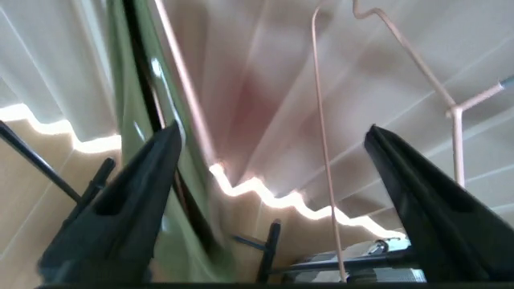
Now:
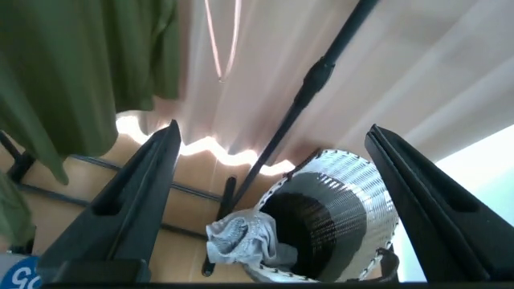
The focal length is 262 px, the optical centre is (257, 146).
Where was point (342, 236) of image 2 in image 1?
out of view
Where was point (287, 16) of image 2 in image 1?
[366, 116]
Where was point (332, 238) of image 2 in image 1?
out of view
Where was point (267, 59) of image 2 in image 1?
[334, 142]
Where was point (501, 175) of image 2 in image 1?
out of view
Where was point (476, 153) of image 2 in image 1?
out of view
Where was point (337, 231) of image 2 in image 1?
out of view
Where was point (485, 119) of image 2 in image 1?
out of view
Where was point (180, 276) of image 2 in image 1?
out of view
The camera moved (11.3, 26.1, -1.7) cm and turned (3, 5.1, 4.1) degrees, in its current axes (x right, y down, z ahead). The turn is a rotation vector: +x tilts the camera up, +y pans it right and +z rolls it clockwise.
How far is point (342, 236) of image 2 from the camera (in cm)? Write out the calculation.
Same point in image 1: out of view, so can't triangulate
Depth ≈ 89.9 cm
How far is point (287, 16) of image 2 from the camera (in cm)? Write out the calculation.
Same point in image 1: (366, 116)
Lens distortion: small
Corrected for the turn = (366, 116) rotated by (-3, -5.1, -4.1) degrees = (337, 124)
Shift in y = 124 − 16 = 108 px
Pixels from centre = 124 − 146 = -22 px
Depth = (focal length × move down − pixels from centre × move ahead) / shift = (262 × 26.1 − (-22) × (-1.7)) / 108 = (6838.2 − 37.4) / 108 = 6800.8 / 108 = 63.0 cm
